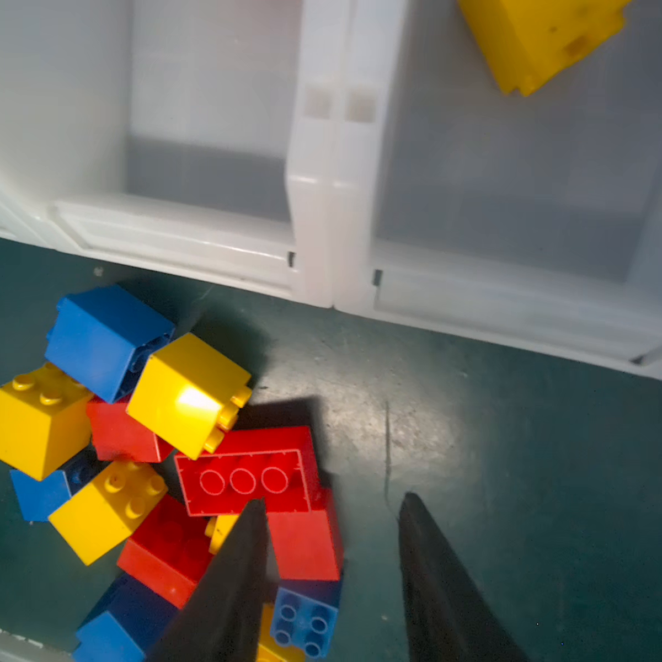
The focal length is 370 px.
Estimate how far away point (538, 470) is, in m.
0.172
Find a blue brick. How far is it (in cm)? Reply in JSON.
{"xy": [44, 495], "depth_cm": 21.2}
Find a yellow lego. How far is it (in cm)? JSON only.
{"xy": [41, 426], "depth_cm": 18.1}
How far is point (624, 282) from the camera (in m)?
0.145
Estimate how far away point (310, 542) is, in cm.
18.7
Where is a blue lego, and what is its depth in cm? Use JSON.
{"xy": [103, 338], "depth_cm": 16.5}
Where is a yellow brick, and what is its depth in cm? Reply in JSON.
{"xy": [103, 513], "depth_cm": 18.6}
